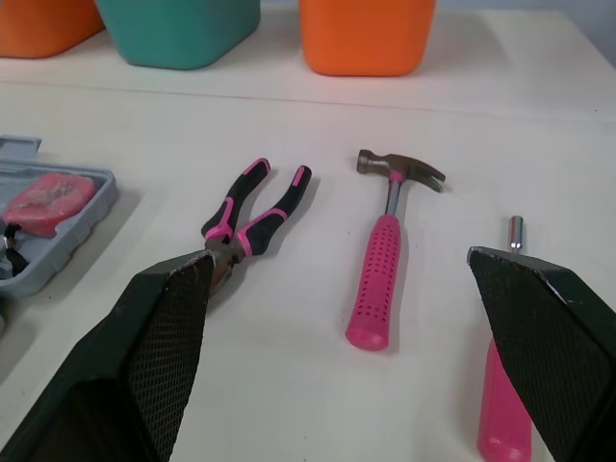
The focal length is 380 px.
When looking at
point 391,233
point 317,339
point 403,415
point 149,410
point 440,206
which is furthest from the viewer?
point 440,206

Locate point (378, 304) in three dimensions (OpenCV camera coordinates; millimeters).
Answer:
(39, 42, 213)

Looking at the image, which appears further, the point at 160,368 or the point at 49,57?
the point at 49,57

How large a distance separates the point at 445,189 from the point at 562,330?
0.250 m

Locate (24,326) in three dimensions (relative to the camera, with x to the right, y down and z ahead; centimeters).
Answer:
(-16.7, 5.8, 22.0)

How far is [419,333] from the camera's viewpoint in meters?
0.214

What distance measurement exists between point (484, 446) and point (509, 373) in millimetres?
108

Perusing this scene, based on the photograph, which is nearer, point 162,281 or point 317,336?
point 162,281

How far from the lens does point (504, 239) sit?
0.857 ft

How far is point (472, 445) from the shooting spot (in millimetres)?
173

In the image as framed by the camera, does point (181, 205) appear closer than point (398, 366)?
No

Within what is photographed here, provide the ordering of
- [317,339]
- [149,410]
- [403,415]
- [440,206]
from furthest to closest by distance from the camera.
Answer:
[440,206], [317,339], [403,415], [149,410]

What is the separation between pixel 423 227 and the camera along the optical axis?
271 millimetres

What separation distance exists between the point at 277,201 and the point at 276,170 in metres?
0.042

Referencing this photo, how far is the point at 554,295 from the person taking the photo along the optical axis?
6.9 centimetres

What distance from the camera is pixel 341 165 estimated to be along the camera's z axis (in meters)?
0.330

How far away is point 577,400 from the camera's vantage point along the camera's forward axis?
2.45 inches

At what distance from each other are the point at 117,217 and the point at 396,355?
8.89 inches

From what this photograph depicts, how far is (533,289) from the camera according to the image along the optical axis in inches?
2.91

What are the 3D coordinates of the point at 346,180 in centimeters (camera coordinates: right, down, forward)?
(3.0, -4.0, 31.5)

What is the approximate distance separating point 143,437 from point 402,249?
0.710 feet

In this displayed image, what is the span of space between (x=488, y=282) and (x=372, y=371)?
125 mm

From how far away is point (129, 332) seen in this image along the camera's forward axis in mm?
61
